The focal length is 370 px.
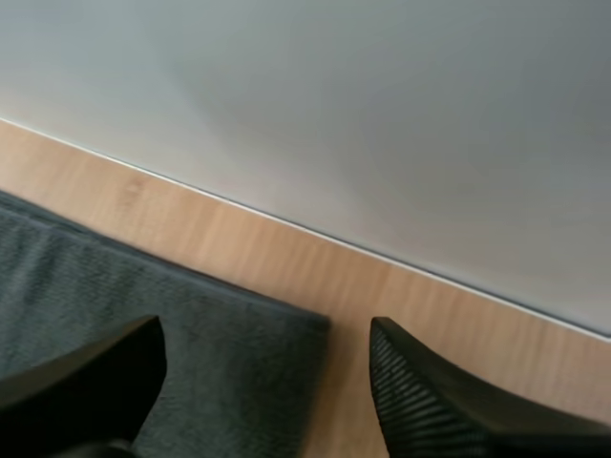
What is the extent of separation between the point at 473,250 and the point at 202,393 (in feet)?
0.382

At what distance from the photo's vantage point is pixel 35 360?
0.163m

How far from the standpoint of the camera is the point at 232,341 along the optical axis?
0.149 meters

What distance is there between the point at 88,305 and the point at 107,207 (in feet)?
0.159

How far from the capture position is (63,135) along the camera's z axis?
197 mm

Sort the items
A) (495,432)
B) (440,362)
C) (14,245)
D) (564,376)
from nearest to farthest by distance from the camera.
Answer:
(495,432) < (440,362) < (564,376) < (14,245)

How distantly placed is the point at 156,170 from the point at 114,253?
4.4 centimetres

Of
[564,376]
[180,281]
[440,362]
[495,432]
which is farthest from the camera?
[180,281]

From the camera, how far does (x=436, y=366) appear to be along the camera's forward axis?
0.080m

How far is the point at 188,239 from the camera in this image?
168 millimetres

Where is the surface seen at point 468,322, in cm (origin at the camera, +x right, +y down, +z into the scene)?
(5.8, 3.3, 13.4)

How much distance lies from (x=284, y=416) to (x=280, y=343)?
26 millimetres

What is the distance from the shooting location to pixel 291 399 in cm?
13.8

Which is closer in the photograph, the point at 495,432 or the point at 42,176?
the point at 495,432

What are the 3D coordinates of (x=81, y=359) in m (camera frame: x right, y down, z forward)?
(-0.049, 0.028, 0.080)

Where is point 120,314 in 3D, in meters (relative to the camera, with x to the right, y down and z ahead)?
(-0.083, 0.036, 0.163)

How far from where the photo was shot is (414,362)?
0.083m

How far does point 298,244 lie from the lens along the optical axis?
0.513ft

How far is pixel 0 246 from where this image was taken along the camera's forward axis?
0.617ft

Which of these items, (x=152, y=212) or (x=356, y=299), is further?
(x=152, y=212)

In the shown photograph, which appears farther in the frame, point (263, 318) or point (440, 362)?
point (263, 318)

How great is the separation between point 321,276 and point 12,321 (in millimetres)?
148

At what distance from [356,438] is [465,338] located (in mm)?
53
